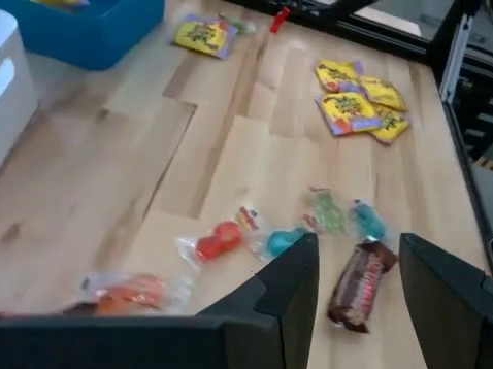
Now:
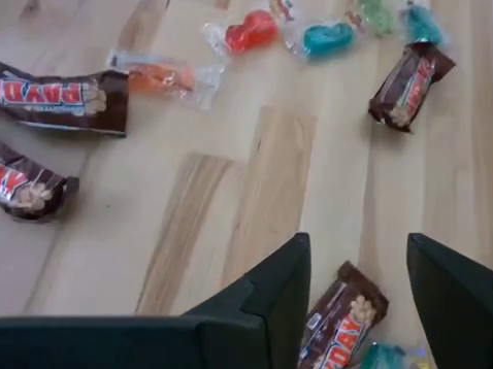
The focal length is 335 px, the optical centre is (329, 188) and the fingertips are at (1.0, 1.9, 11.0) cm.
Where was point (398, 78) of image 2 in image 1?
[351, 279]
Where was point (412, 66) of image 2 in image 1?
[362, 265]
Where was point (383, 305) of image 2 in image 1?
out of view
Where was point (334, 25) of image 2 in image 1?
[293, 229]
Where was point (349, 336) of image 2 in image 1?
out of view
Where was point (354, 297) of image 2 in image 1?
out of view
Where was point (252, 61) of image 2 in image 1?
[220, 265]
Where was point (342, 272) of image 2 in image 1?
out of view
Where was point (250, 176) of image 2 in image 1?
out of view
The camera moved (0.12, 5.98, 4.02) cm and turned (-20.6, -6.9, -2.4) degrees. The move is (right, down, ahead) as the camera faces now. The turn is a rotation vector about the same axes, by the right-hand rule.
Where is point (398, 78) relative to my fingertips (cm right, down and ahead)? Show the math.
In image 1: (351, 279)
Lens distortion: small
Corrected for the turn = (351, 279) rotated by (20.6, 6.9, 2.4) degrees = (390, 158)
Disparity in y = 158 - 78 = 80 px
Pixels from centre = 158 - 188 = -30 px
Depth = (focal length * move down - pixels from centre * move ahead) / disparity = (335 * 5.98 - (-30) * 4.02) / 80 = (2003.3 - (-120.6)) / 80 = 2123.9 / 80 = 26.5 cm
Right of the camera = (x - centre x) * depth / focal length = (398 - 329) * 26.5 / 335 = 5.5 cm
Down from the camera = (y - centre y) * depth / focal length = (78 - 188) * 26.5 / 335 = -8.7 cm
Offset = (right, down, depth) - fingertips = (5.5, -8.7, 26.5) - (1.0, 1.9, 11.0) = (4.5, -10.6, 15.5) cm
Between the fingers? no
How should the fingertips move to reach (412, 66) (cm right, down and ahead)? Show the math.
In image 1: (362, 265)
Lens distortion: small
Corrected for the turn = (362, 265) rotated by (20.6, 6.9, 2.4) degrees = (402, 145)
Disparity in y = 145 - 66 = 79 px
Pixels from centre = 145 - 188 = -43 px
Depth = (focal length * move down - pixels from centre * move ahead) / disparity = (335 * 5.98 - (-43) * 4.02) / 79 = (2003.3 - (-172.86)) / 79 = 2176.16 / 79 = 27.5 cm
Right of the camera = (x - centre x) * depth / focal length = (412 - 329) * 27.5 / 335 = 6.8 cm
Down from the camera = (y - centre y) * depth / focal length = (66 - 188) * 27.5 / 335 = -10.0 cm
Offset = (right, down, depth) - fingertips = (6.8, -10.0, 27.5) - (1.0, 1.9, 11.0) = (5.8, -11.9, 16.5) cm
Between the fingers? no
